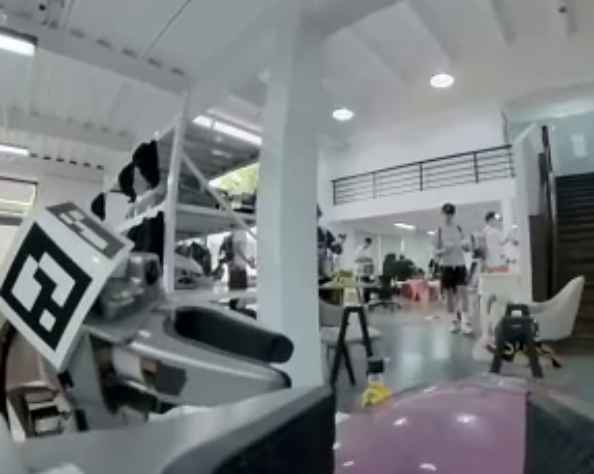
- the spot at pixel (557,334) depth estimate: 3.0ft
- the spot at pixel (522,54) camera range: 16.3ft
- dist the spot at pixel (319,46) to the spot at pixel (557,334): 6.7ft
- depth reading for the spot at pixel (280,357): 0.9ft
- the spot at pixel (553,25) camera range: 13.3ft
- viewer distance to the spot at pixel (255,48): 6.8ft
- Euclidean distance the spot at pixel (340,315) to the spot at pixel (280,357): 5.0ft
